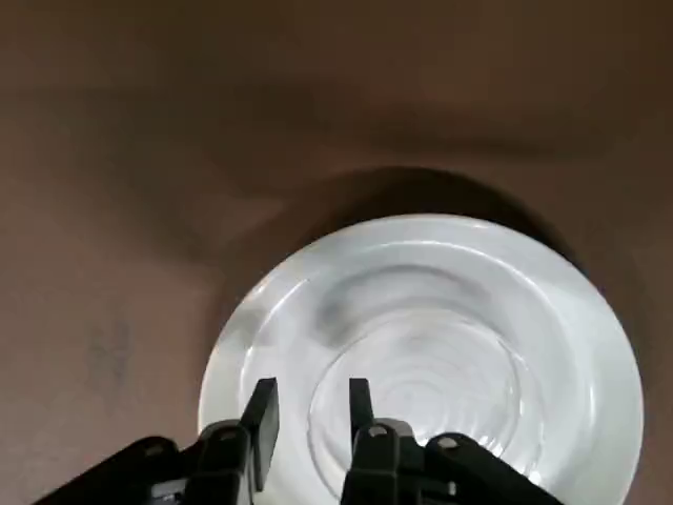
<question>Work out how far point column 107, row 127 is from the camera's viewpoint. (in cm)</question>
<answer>17.0 cm</answer>
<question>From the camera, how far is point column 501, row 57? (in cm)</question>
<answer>16.5 cm</answer>
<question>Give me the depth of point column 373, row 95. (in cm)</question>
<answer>16.7 cm</answer>
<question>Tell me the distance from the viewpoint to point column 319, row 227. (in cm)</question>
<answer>17.6 cm</answer>
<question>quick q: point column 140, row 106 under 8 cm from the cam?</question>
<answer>nope</answer>
